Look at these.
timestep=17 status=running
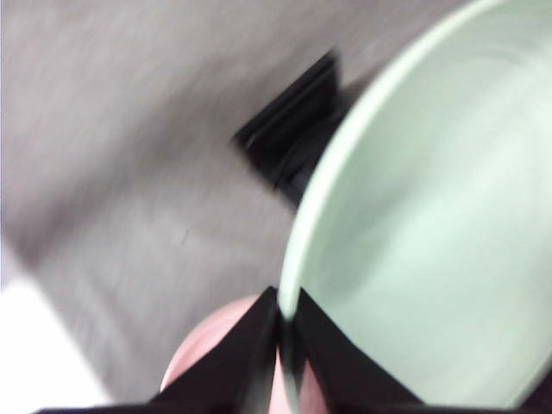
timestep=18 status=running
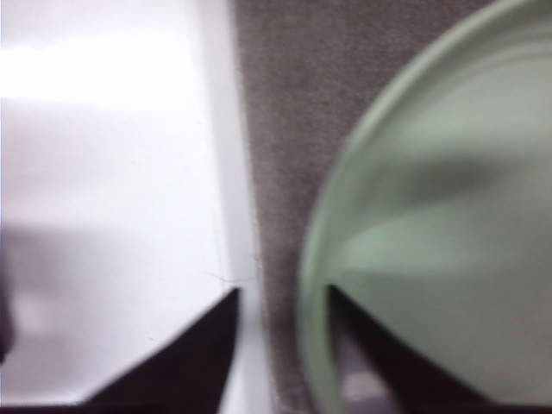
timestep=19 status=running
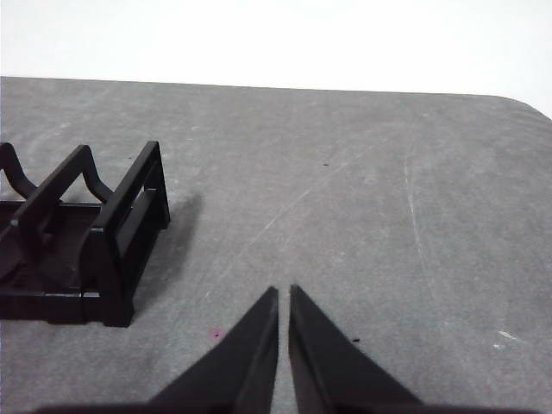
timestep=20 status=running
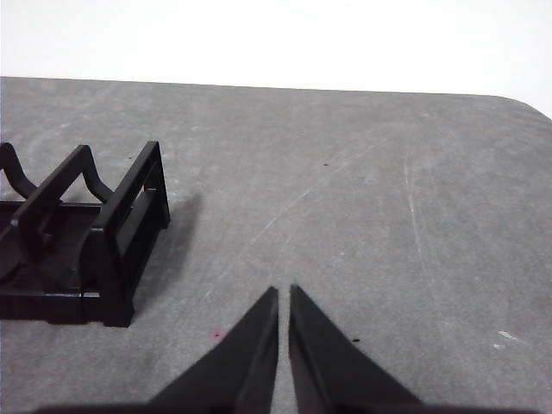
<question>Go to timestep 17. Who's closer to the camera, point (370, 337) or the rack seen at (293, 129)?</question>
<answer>Point (370, 337)</answer>
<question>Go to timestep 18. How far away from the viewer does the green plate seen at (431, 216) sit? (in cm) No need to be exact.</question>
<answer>About 18 centimeters</answer>
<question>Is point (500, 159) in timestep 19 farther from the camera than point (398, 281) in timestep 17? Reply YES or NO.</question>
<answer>YES</answer>
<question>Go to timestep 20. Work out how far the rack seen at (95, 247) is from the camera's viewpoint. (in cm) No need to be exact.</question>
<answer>About 22 centimeters</answer>
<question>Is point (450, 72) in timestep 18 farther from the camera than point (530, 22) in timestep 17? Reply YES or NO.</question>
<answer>YES</answer>
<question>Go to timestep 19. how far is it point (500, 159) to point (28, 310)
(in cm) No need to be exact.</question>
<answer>About 51 centimeters</answer>
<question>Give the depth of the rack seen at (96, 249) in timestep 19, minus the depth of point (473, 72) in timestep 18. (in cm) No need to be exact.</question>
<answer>5 centimeters</answer>
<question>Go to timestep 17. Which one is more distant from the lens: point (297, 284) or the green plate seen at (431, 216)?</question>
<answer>The green plate seen at (431, 216)</answer>
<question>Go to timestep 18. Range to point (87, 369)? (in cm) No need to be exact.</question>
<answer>About 19 centimeters</answer>
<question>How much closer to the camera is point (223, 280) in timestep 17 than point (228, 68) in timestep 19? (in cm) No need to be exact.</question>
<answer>30 centimeters</answer>
